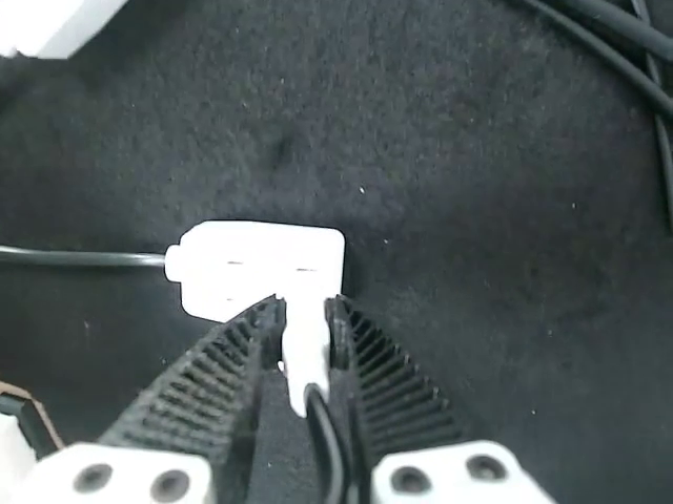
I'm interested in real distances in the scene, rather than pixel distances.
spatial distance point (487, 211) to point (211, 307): 3.5 inches
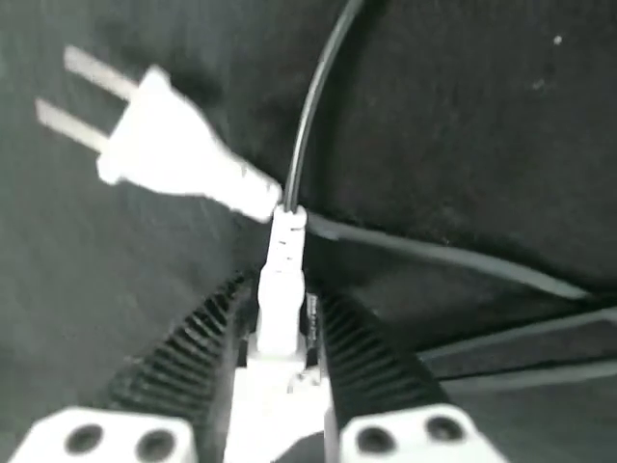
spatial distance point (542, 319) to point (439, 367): 1.2 inches
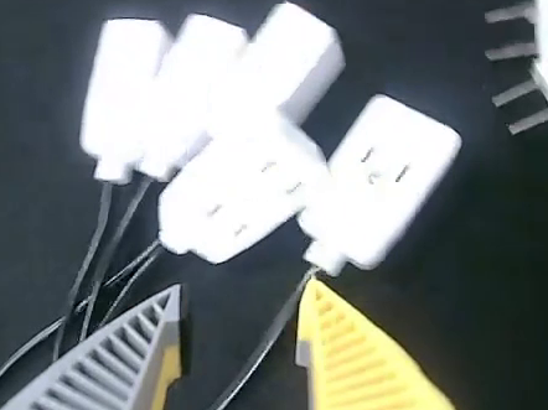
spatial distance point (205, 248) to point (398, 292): 2.4 inches
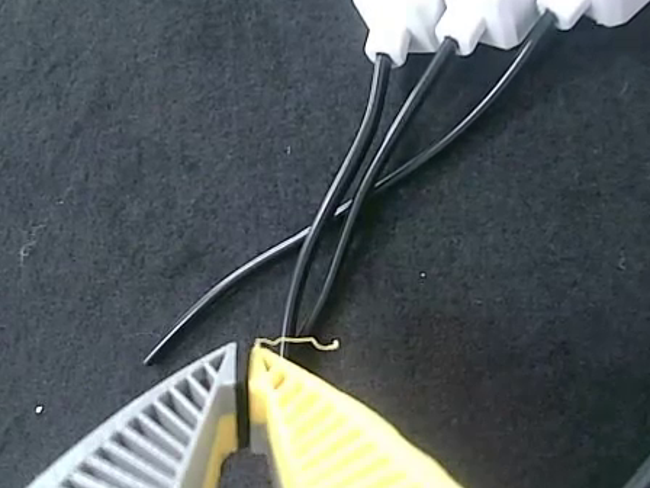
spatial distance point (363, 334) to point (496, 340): 1.2 inches
